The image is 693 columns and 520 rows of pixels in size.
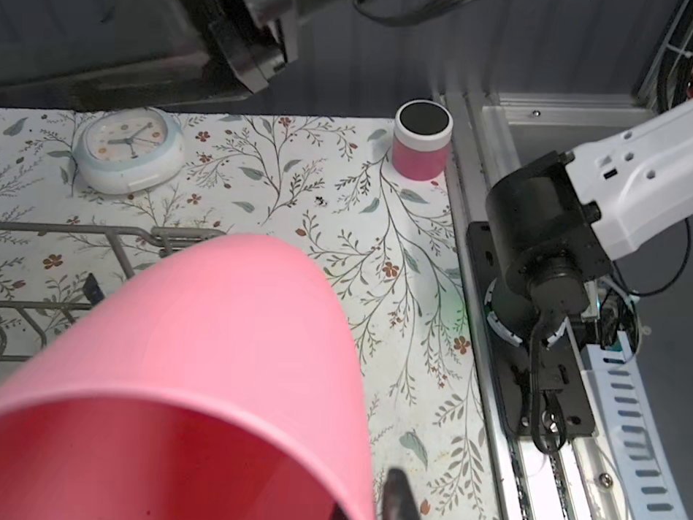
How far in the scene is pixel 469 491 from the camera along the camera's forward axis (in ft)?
1.185

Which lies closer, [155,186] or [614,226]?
[614,226]

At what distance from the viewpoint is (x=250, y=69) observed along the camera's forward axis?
0.183 metres

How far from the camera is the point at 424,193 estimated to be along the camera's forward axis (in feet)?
1.715

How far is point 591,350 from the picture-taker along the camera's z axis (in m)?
0.422

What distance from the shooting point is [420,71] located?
0.599 metres

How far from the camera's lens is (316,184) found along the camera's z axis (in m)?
0.529

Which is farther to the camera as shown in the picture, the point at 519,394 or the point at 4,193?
the point at 4,193

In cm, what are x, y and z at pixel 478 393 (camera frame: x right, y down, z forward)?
(10.8, 9.9, 40.1)

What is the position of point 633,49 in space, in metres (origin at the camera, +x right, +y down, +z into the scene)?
(0.356, -0.244, 0.572)

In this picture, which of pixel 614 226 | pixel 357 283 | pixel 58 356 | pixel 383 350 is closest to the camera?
pixel 58 356

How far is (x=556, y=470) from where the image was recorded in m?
0.372

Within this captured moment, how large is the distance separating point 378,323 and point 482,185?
0.659 ft

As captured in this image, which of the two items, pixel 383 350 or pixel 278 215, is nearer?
pixel 383 350

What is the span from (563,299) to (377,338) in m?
0.159

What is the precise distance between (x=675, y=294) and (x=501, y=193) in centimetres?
23.6

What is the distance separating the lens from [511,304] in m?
0.395

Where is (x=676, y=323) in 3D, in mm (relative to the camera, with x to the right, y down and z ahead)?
(299, 53, 435)

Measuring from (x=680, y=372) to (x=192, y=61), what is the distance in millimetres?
450

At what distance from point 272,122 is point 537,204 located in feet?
1.186

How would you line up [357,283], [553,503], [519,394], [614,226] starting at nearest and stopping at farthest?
[614,226]
[553,503]
[519,394]
[357,283]

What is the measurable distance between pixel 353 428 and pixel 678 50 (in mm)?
656

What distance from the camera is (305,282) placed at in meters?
0.119
